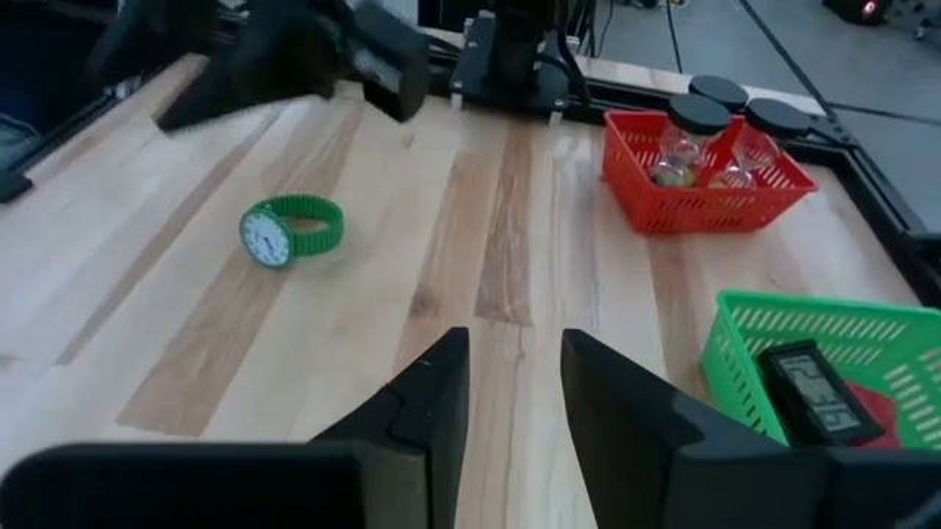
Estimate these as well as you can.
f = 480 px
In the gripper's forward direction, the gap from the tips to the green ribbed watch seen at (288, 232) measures 21.2 centimetres.
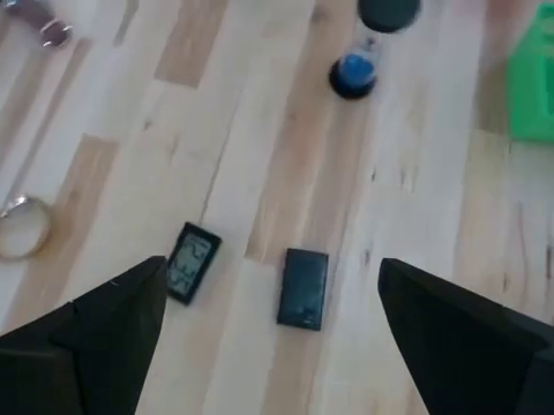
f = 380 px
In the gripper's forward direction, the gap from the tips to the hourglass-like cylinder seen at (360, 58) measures 27.7 centimetres.
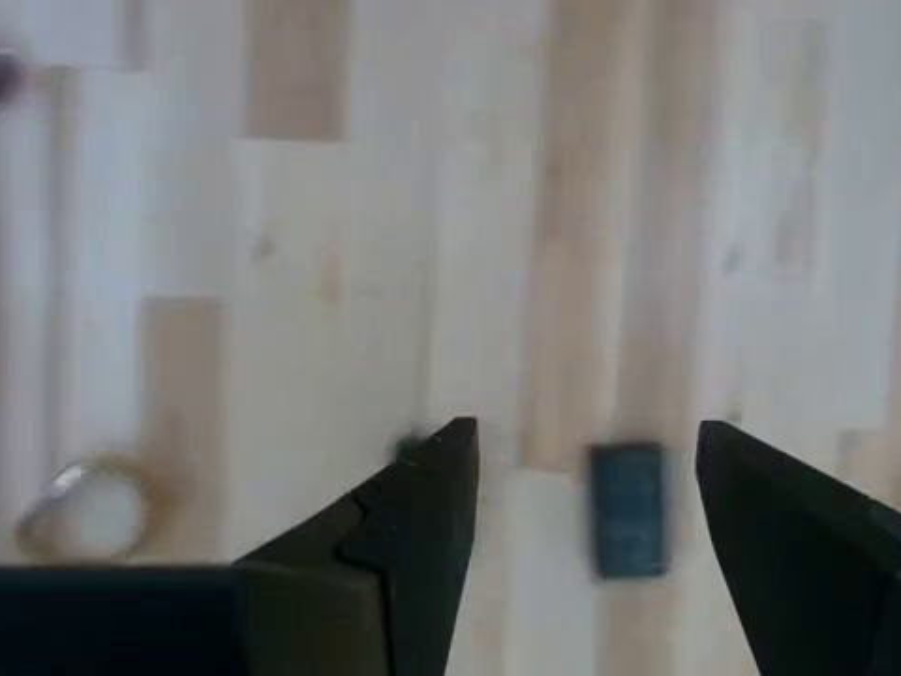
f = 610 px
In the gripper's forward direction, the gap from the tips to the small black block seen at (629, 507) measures 13.8 centimetres.
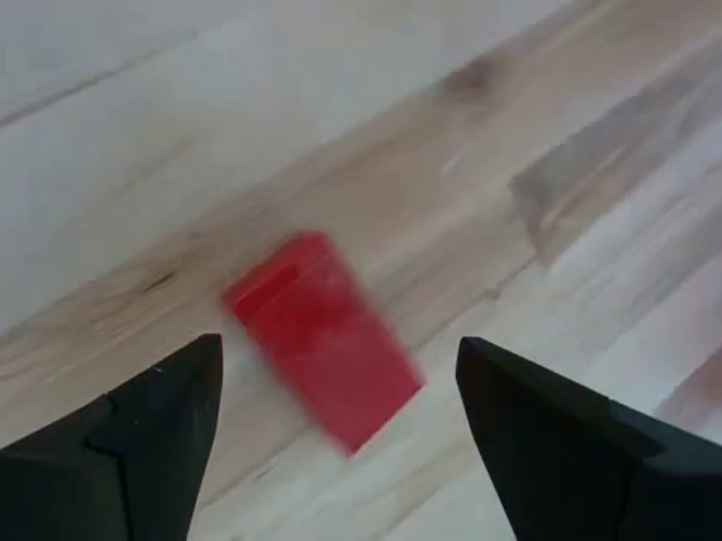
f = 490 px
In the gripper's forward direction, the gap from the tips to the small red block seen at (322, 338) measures 3.5 centimetres.
